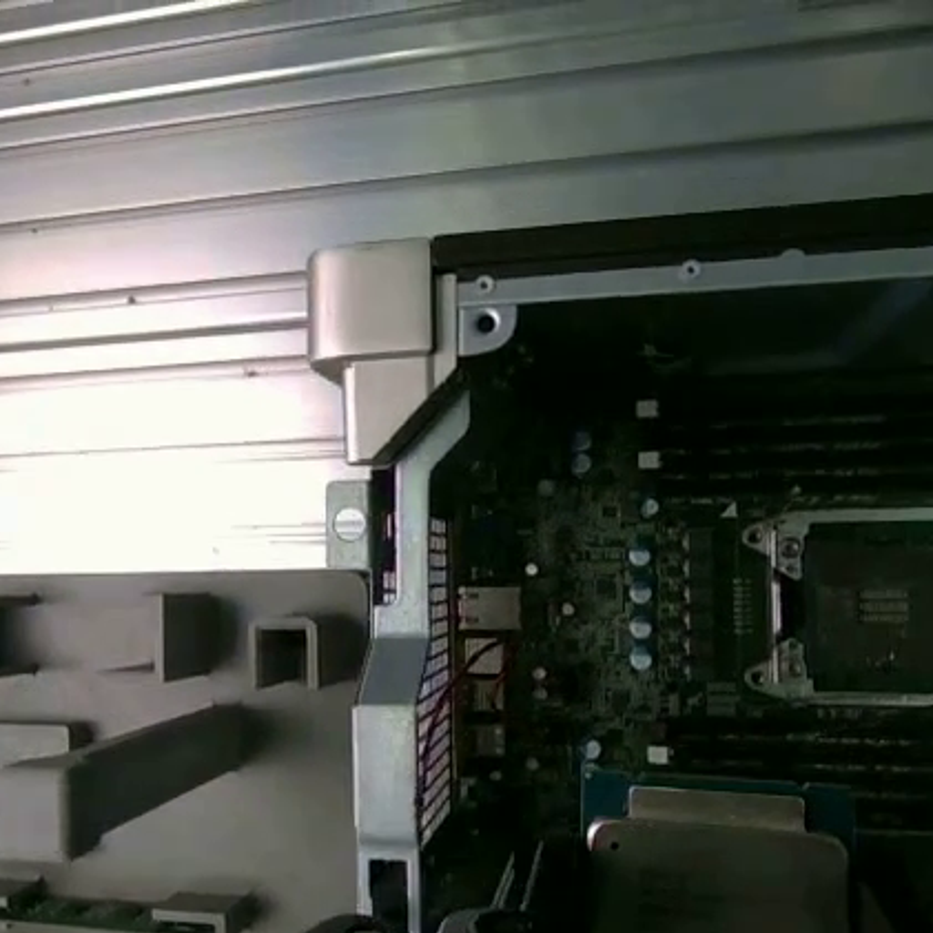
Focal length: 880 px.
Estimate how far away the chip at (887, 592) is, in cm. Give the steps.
Real size ~ 6.5 cm
Edge pixels: (887, 524), (887, 692)
Size in the image = 692 - 524 = 168 px
Depth = focal length * real size / size in the image = 880 * 6.5 / 168 = 34.0 cm
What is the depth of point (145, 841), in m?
0.418
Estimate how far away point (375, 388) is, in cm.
22.9
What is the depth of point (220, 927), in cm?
38.4
